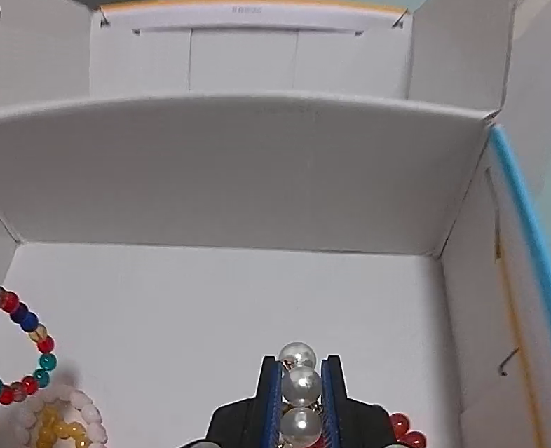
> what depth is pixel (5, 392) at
About 15.2 centimetres.
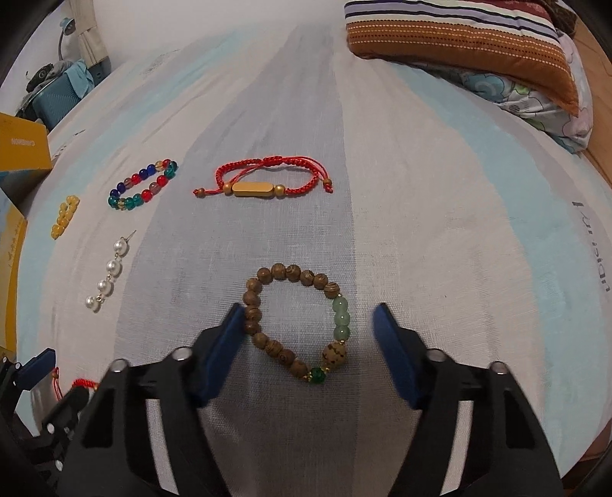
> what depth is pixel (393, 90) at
About 30.3 centimetres.
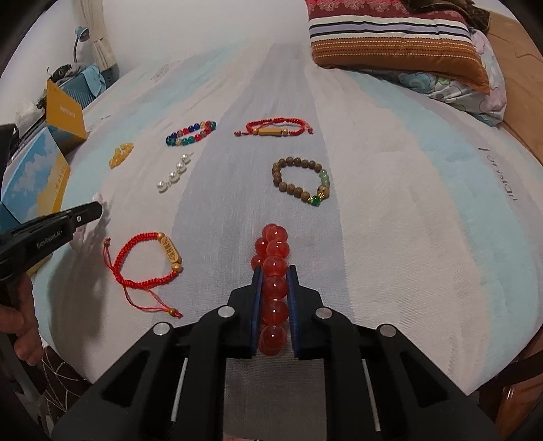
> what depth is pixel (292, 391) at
About 9.6 centimetres.
